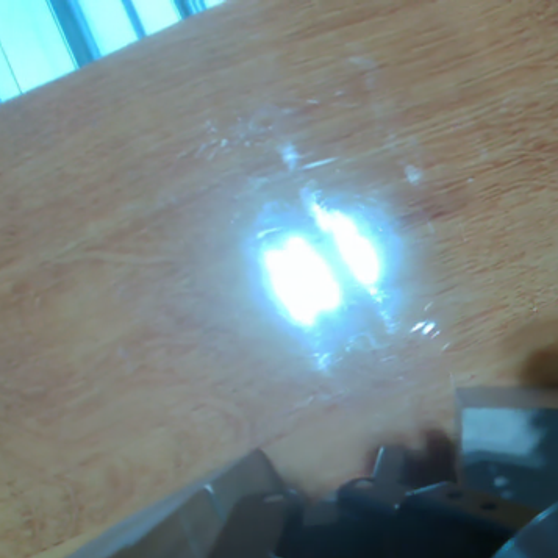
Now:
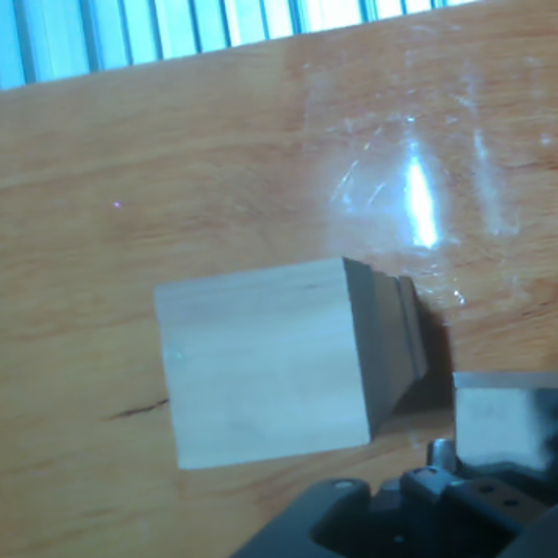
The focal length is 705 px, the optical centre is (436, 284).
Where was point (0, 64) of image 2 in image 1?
out of view
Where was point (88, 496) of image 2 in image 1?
out of view
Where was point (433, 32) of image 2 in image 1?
[193, 54]
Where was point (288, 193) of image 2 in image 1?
[24, 366]
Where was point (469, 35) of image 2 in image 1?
[251, 45]
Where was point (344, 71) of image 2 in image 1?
[67, 149]
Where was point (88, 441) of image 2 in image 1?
out of view
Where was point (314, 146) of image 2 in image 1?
[49, 280]
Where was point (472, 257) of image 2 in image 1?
[350, 387]
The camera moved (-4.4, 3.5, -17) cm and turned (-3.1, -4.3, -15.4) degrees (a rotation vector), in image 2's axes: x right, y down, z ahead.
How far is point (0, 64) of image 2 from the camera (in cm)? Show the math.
Match in image 1: out of view, so can't triangulate
Estimated depth ≈ 47.1 cm
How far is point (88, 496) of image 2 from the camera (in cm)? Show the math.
Match in image 1: out of view, so can't triangulate
Estimated depth ≈ 46.4 cm
